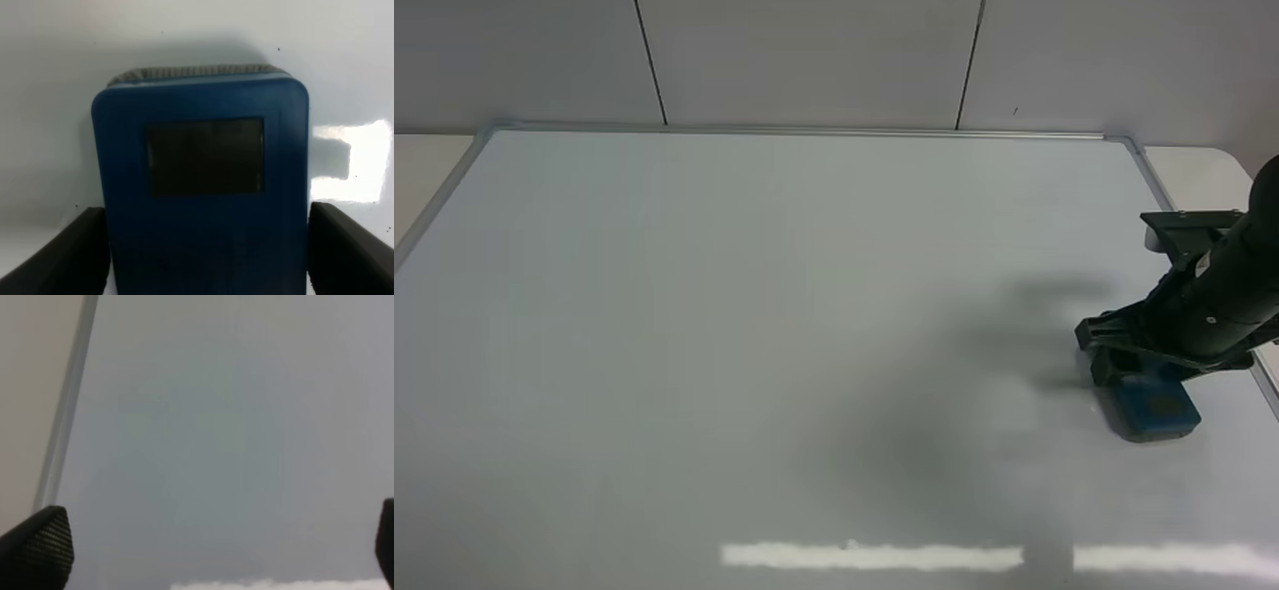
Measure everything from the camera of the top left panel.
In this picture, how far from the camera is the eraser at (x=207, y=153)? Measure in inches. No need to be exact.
4in.
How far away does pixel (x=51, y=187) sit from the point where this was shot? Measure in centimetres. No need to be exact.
12cm.
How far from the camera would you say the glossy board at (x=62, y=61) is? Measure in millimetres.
113mm.
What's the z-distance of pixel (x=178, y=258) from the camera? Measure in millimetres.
98mm.
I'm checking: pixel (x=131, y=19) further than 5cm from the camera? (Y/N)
Y.
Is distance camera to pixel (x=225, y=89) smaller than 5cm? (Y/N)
N.
